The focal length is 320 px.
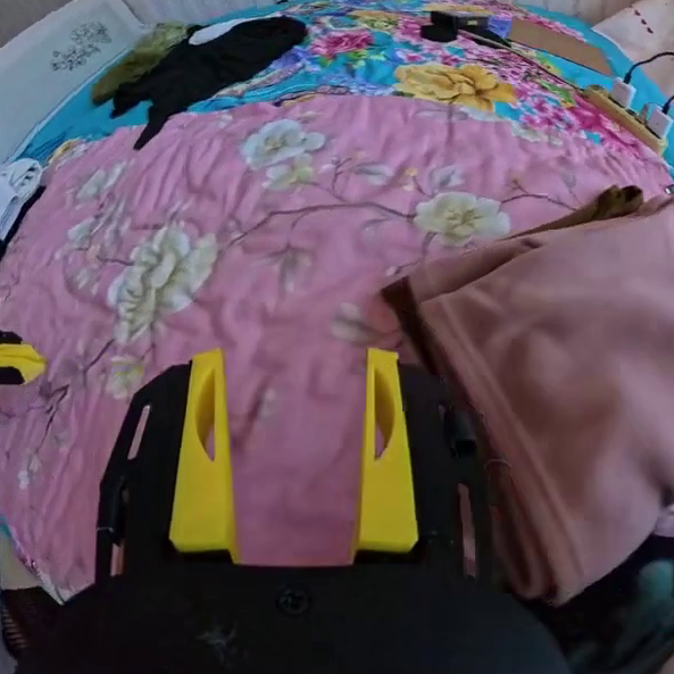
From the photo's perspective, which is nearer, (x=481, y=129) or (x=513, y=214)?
(x=513, y=214)

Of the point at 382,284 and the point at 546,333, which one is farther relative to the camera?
the point at 382,284

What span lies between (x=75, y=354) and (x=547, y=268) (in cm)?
47.5

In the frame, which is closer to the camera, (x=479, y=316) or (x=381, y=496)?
(x=381, y=496)

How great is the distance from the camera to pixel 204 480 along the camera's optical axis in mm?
65

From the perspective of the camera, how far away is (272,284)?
0.283 meters

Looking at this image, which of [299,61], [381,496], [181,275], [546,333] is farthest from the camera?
[299,61]

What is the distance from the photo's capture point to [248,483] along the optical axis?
21.1 centimetres

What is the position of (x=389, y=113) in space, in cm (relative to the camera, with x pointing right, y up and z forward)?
(7.9, 30.2, 37.4)

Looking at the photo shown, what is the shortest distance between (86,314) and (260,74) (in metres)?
0.568

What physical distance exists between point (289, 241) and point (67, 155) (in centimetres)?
76.9

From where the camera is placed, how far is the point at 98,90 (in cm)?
66.6

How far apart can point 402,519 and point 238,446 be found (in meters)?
0.186

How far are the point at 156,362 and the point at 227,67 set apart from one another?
658mm

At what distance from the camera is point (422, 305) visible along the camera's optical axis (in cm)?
23.3

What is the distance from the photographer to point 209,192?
13.84 inches

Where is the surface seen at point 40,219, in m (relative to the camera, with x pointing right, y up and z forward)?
(-0.584, 0.247, 0.436)

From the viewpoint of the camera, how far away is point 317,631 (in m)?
0.038

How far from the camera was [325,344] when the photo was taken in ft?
0.831

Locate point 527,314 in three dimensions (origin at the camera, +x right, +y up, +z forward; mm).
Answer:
(134, 17, 203)

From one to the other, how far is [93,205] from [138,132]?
8.14 inches

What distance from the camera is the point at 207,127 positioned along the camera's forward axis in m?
0.425

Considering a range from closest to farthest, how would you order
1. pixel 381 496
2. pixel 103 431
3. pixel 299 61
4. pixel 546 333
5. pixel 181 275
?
pixel 381 496 < pixel 546 333 < pixel 103 431 < pixel 181 275 < pixel 299 61
